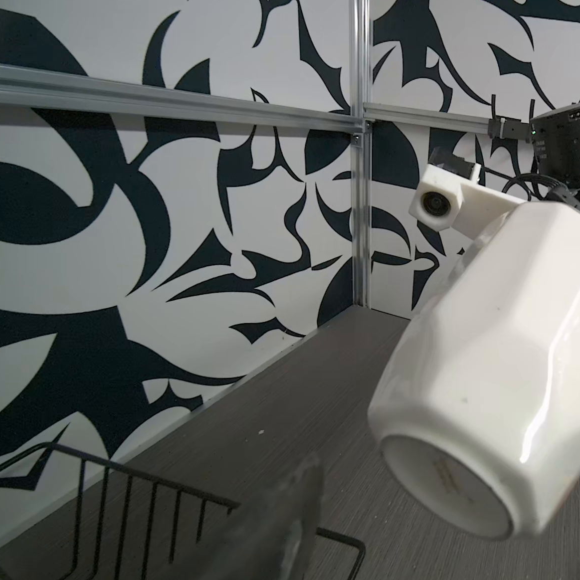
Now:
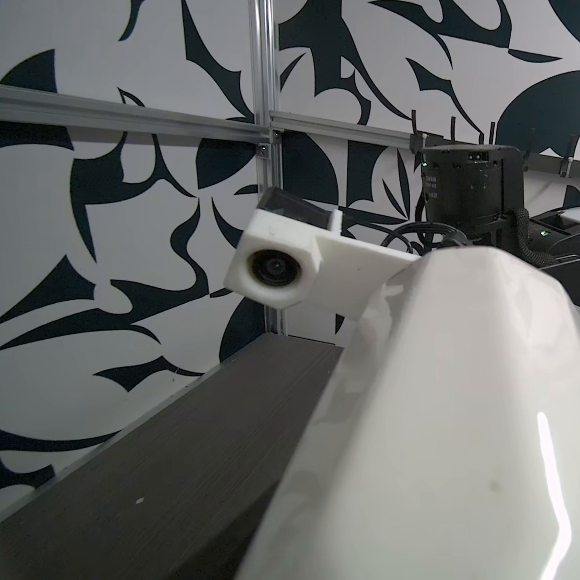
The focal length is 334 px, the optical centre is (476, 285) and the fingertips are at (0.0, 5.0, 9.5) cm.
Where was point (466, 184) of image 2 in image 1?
[569, 140]
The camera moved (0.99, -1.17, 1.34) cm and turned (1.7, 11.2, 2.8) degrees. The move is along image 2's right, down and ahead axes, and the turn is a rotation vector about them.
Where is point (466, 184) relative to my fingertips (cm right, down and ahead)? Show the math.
In image 1: (569, 140)
Lens distortion: small, but non-square pixels can throw off triangulation
Depth ≈ 21.0 cm
Right of the camera ≈ -0.7 cm
Down from the camera ≈ -6.0 cm
Offset = (right, down, depth) - fingertips = (-0.7, -6.0, 21.0) - (0.0, 5.0, 9.5) = (-0.7, -11.0, 11.5) cm
Would closing now pinch that exact spot? no
